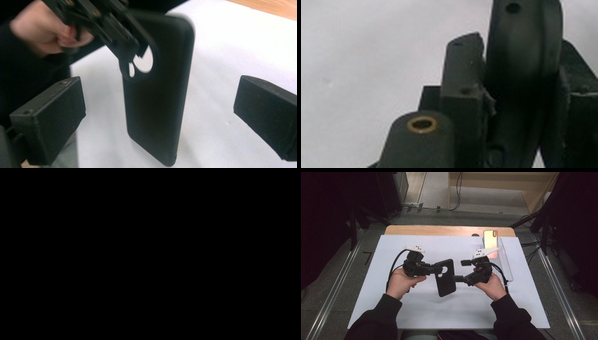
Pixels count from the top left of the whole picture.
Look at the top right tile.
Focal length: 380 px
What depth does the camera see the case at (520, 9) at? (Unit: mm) about 86 mm
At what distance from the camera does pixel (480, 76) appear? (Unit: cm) about 8.6 cm
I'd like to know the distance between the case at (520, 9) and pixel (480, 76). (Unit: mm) about 18 mm
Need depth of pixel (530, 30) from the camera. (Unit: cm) about 8.3 cm
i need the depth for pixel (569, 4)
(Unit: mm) about 393 mm
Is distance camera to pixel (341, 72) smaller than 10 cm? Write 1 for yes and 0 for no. 0
